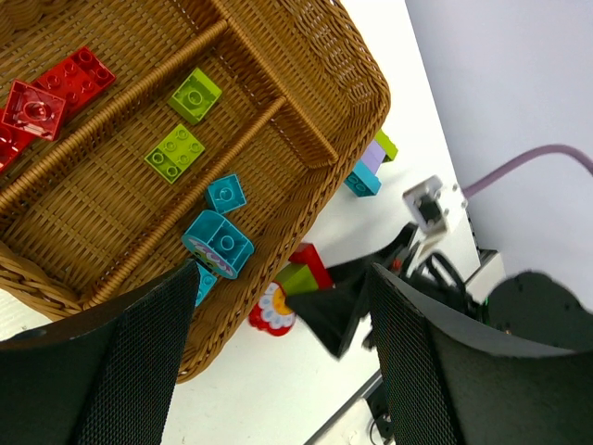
Question: If I drag the yellow-green lego at pixel (180, 148) straight toward the cyan lego at pixel (363, 183), which way does it move in the image, left or right?
Answer: Right

Question: Making a two-panel strip of the yellow-green lego at pixel (180, 148) and the cyan lego at pixel (363, 183) arranged as they are in the photo, which panel goes on the right, the cyan lego at pixel (363, 183) or the yellow-green lego at pixel (180, 148)?
Answer: The cyan lego

